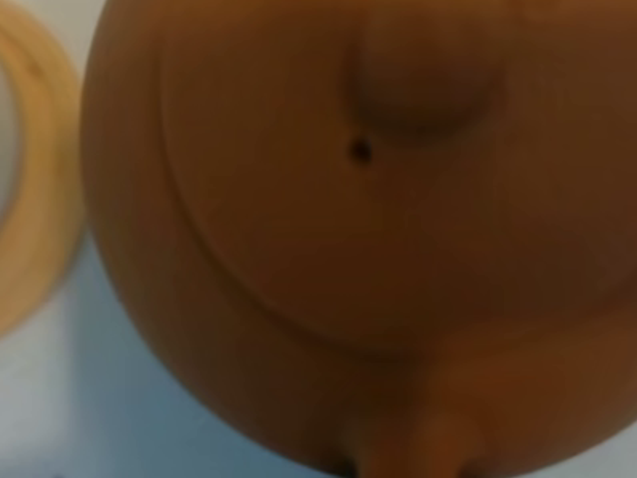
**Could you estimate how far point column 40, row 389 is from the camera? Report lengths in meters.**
0.186 m.

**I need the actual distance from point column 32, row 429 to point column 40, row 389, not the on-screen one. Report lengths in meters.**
0.008 m.

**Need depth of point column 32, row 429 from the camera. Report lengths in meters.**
0.186 m.

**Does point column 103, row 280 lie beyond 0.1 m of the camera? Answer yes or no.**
Yes.

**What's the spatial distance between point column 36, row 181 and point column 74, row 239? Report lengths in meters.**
0.013 m.

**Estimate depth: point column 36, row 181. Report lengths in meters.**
0.183 m.

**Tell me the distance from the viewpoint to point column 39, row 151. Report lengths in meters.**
0.183 m.

